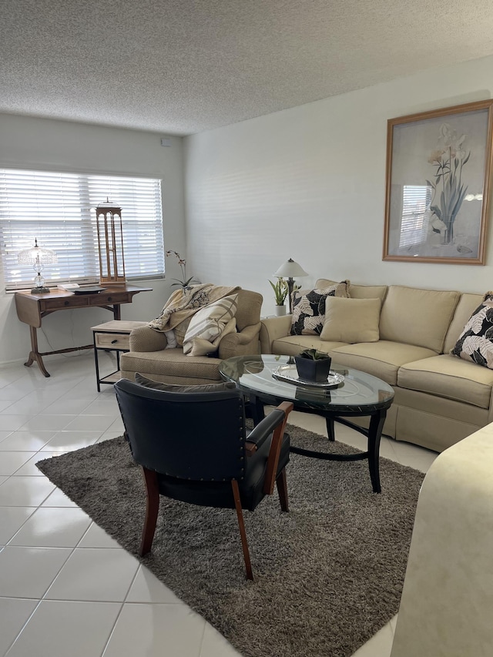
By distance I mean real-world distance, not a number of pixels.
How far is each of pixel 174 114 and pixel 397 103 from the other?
216cm

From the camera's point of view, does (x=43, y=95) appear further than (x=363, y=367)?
Yes

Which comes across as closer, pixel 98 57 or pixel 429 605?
pixel 429 605

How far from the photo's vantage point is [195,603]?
177 centimetres

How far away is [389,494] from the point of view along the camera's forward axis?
248 centimetres

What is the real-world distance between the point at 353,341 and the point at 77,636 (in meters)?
2.68

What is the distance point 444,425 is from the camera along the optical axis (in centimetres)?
289

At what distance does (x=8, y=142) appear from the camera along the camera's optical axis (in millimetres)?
4758

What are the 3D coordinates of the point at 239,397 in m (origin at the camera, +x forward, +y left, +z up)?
(1.68, 0.03, -0.24)

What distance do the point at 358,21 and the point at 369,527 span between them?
2652mm

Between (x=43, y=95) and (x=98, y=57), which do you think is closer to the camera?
(x=98, y=57)

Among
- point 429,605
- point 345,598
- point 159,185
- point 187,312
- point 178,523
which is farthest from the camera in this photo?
point 159,185

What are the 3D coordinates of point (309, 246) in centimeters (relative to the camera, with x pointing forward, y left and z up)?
(471, -61, 79)

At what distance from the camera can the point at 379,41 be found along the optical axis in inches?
119

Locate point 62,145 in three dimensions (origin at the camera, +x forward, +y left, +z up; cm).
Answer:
(509, 192, 190)

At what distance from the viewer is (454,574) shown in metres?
1.17

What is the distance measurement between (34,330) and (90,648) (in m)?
3.68

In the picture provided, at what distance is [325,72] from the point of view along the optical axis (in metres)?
3.60

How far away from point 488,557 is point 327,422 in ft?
6.47

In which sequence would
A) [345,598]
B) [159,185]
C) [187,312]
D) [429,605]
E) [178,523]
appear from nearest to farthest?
1. [429,605]
2. [345,598]
3. [178,523]
4. [187,312]
5. [159,185]

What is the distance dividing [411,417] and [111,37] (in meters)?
2.91

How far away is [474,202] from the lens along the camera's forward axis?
3.47 metres

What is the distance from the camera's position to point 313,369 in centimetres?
266
